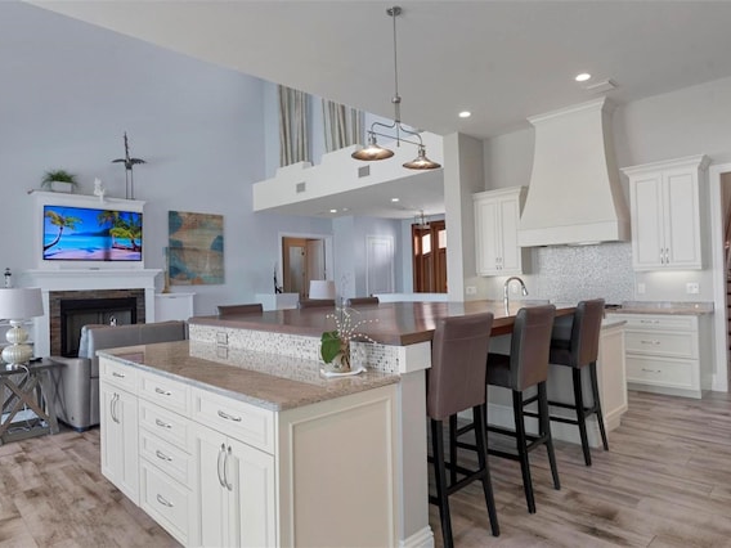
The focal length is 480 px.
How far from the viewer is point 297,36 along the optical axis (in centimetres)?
362

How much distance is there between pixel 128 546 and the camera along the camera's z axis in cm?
230

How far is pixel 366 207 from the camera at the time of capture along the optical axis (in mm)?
9735

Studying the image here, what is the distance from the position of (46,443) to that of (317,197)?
5.64m

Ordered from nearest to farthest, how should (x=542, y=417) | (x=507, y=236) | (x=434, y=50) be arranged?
(x=542, y=417), (x=434, y=50), (x=507, y=236)

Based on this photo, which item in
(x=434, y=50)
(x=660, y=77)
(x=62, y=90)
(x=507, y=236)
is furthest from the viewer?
(x=62, y=90)

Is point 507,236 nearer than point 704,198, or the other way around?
point 704,198

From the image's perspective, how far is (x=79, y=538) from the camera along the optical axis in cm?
238

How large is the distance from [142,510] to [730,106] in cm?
594

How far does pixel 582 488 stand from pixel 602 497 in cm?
13

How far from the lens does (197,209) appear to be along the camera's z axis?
928 centimetres

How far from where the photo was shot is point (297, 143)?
9911 millimetres

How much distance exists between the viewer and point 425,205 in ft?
31.8

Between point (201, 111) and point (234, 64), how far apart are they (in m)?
5.92

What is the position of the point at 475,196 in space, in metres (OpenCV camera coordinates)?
(1.41, -1.00, 6.22)

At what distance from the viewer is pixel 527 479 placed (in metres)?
2.57

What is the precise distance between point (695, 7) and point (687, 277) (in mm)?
2666

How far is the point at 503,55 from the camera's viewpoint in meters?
4.03

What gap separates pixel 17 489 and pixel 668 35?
18.3 feet

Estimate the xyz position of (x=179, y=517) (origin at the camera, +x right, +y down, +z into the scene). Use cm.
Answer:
(-83, 109, 215)

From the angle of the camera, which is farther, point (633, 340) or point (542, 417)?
point (633, 340)

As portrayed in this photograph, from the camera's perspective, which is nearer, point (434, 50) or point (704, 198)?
point (434, 50)

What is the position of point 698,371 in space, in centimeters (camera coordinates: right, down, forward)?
(312, 91, 456)
